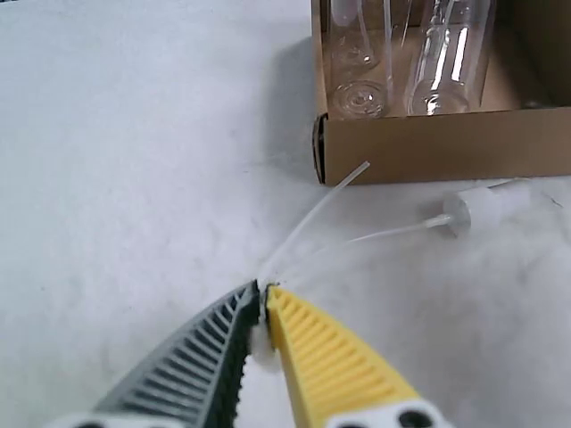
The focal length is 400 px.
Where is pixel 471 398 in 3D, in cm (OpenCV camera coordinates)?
(8.6, 8.3, 17.9)

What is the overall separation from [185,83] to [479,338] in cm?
25.3

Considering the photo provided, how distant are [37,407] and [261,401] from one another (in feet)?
0.357

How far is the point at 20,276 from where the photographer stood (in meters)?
0.229

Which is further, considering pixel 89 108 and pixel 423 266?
pixel 89 108

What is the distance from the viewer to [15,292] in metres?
0.224

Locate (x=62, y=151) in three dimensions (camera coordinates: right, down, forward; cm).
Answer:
(-14.6, -4.0, 27.7)

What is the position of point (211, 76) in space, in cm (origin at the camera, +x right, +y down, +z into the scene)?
(-5.0, -10.1, 30.8)

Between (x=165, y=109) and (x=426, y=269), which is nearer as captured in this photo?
(x=426, y=269)

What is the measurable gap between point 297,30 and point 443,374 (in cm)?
26.9

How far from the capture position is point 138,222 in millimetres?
244

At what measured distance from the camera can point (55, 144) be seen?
11.03 inches

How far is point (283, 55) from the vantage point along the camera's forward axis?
31.6 centimetres

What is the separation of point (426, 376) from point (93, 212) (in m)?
0.205

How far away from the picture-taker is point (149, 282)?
224 mm

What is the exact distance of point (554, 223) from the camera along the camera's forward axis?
0.714 ft

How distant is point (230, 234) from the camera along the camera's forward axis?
0.237 meters

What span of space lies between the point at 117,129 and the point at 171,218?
8.7 centimetres

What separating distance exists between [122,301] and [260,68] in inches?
7.70

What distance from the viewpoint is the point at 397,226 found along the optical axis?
0.735 feet
